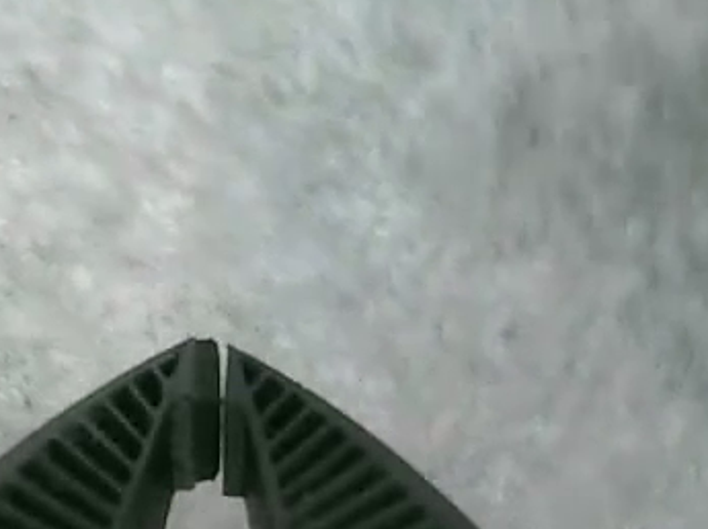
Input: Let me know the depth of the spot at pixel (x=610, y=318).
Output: 23.8 cm
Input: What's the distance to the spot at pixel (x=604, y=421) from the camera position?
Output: 24.8 cm
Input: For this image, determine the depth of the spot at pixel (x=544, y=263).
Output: 23.0 cm
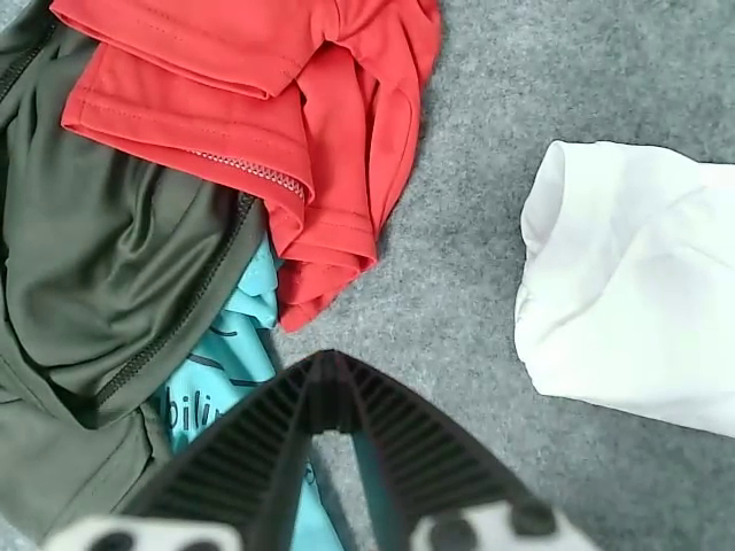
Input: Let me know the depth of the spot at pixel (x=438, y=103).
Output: 25.1 cm
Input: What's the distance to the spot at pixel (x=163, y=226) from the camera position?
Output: 22.2 cm
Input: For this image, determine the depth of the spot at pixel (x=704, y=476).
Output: 24.5 cm
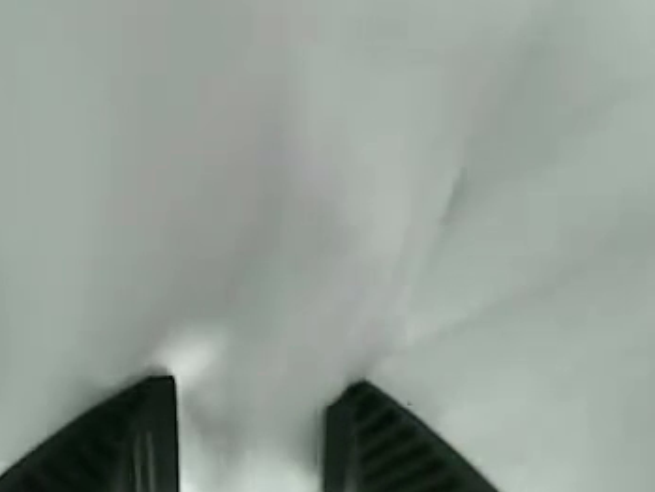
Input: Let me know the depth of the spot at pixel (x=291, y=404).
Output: 15.9 cm
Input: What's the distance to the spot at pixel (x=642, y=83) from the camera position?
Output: 12.5 cm
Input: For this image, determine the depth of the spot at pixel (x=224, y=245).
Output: 14.3 cm
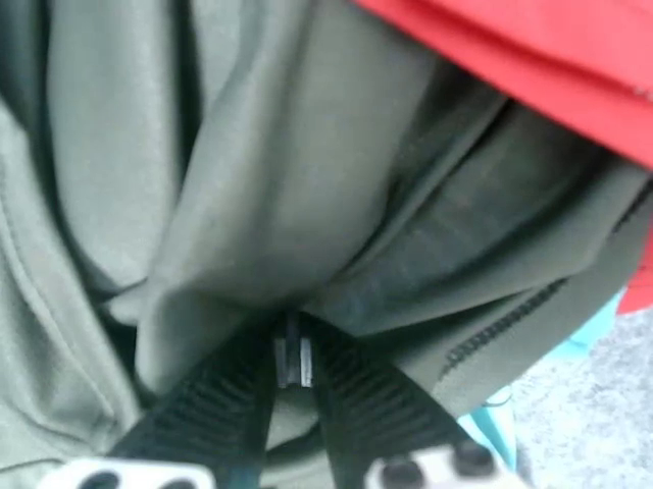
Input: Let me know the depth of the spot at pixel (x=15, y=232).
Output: 9.1 cm
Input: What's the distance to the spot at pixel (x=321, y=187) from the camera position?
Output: 9.6 cm
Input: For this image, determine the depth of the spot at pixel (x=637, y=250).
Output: 10.1 cm
